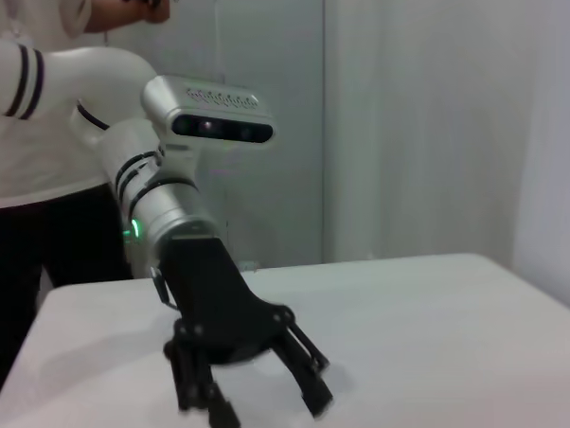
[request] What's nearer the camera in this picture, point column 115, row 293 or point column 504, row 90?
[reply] Point column 115, row 293
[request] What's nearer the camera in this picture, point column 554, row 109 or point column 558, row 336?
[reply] Point column 558, row 336
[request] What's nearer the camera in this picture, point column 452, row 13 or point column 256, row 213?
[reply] Point column 452, row 13
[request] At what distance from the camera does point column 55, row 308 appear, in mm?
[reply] 656 millimetres
